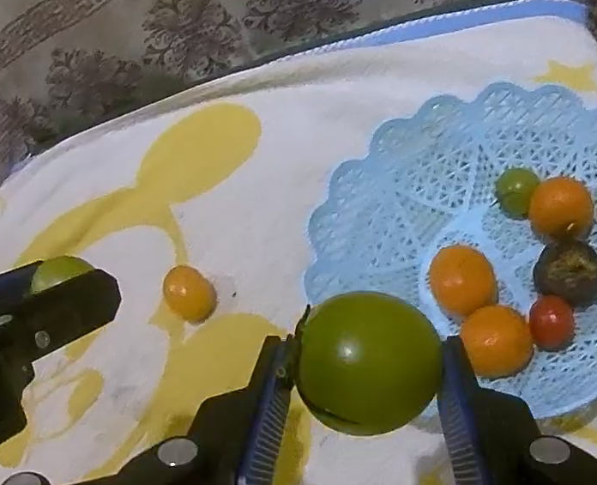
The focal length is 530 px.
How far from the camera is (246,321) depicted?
37.1 cm

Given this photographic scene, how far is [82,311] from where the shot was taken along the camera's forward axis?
161mm

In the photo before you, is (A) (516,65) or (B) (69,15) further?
(B) (69,15)

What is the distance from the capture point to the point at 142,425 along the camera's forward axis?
35.9cm

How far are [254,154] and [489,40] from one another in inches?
9.21

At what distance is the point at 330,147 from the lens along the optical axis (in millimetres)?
429

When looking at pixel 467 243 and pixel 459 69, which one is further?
pixel 459 69

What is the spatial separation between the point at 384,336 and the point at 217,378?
0.885ft

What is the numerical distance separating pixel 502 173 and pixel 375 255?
94 mm

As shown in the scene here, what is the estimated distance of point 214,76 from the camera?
66.0 cm

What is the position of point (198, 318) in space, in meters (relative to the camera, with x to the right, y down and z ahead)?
(-0.075, 0.057, 0.386)

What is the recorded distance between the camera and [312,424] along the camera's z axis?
0.983 feet

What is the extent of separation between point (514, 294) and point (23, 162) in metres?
0.77

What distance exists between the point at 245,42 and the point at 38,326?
529 mm

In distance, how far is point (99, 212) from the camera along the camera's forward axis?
1.750 ft

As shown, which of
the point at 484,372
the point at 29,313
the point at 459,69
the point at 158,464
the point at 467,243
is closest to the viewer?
the point at 158,464

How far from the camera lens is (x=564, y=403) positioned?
0.20 metres

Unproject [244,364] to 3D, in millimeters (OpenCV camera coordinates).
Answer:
(-37, 82, 351)

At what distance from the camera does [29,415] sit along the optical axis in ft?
1.37

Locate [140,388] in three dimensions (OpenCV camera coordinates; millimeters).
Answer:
(-122, 111, 380)

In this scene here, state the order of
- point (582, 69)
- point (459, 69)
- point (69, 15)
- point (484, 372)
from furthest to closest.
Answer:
point (69, 15), point (459, 69), point (582, 69), point (484, 372)

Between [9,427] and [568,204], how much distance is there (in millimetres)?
278

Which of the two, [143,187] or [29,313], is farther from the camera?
[143,187]
